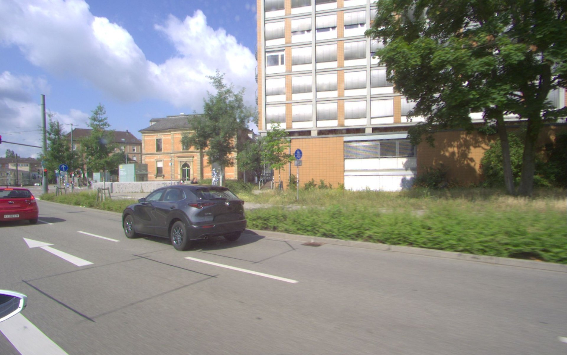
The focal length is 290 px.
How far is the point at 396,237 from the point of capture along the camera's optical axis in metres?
6.79

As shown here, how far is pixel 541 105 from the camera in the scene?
10.6 m

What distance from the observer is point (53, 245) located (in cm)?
729

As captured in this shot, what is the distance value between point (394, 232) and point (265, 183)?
30214mm

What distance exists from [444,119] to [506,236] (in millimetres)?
10174

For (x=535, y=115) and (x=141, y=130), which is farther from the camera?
(x=141, y=130)

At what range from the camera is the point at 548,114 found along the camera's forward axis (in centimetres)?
1129

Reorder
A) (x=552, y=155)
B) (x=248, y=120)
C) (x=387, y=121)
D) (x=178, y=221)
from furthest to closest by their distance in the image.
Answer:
1. (x=387, y=121)
2. (x=552, y=155)
3. (x=248, y=120)
4. (x=178, y=221)

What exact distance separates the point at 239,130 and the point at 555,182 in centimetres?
2114

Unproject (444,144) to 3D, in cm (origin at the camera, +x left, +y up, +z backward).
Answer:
(-1269, 291, -2283)

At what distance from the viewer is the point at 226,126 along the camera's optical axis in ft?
32.6

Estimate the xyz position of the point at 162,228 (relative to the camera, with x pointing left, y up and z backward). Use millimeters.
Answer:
(3018, -1099, -7210)

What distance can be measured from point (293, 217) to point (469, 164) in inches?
784

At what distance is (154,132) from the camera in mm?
56727

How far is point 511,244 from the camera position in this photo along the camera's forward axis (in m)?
5.67

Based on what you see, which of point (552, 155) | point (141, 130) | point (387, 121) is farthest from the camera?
point (141, 130)

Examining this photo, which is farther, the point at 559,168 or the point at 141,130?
the point at 141,130

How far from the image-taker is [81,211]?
623 inches

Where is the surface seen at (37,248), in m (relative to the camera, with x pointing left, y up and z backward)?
(5.86, -1.50, -6.90)

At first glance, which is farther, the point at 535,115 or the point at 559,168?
the point at 559,168

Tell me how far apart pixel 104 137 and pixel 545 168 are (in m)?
28.3

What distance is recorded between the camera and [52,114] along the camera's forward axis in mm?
25528

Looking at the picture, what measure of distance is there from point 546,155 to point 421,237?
21.8 m
